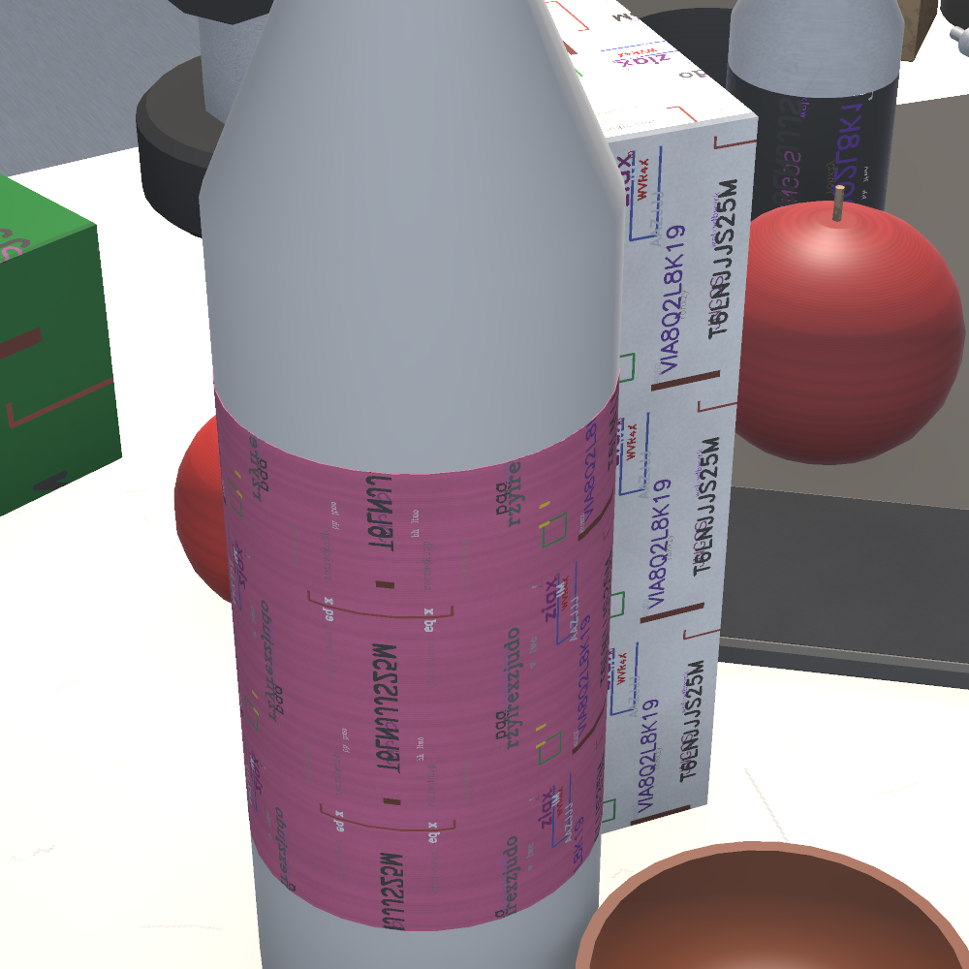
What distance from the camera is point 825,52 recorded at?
650 millimetres

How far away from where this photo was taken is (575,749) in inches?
17.01

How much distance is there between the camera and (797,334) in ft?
1.982

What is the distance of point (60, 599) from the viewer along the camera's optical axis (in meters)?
0.598

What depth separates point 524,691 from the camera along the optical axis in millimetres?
412

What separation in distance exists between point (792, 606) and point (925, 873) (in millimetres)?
93

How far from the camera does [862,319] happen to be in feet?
1.973

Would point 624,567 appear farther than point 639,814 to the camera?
No

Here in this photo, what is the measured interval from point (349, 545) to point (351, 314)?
0.155ft

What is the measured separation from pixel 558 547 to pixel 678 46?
1.549 ft

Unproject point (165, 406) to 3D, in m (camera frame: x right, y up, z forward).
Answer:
(-0.100, 0.024, 0.682)

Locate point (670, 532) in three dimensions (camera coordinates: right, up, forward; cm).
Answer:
(4.1, -1.0, 47.7)

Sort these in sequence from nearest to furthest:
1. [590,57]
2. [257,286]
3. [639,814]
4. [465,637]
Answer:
[257,286]
[465,637]
[590,57]
[639,814]

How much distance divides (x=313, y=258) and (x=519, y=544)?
0.067 m

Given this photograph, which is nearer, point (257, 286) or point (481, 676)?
point (257, 286)

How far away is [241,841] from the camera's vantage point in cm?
51.8

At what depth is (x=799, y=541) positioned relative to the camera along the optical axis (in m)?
0.602

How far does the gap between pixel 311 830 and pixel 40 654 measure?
6.68 inches

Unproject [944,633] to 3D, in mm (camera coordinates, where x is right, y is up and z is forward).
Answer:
(120, -39, 567)

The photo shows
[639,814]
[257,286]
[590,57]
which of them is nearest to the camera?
[257,286]

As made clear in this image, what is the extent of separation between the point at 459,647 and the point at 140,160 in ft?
1.408

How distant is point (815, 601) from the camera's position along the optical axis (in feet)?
1.900

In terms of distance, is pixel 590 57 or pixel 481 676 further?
pixel 590 57
